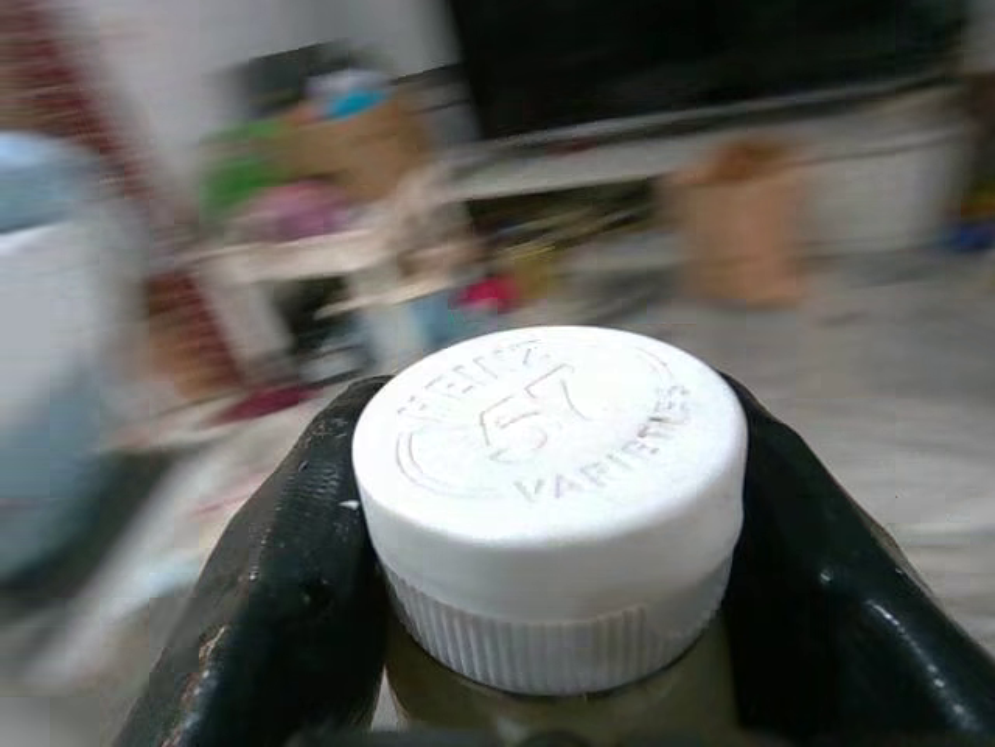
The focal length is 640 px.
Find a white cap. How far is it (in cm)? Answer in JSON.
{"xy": [551, 470], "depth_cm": 5.8}
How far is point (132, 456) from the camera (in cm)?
89.5
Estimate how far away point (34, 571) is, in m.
0.786
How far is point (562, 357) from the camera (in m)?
0.072
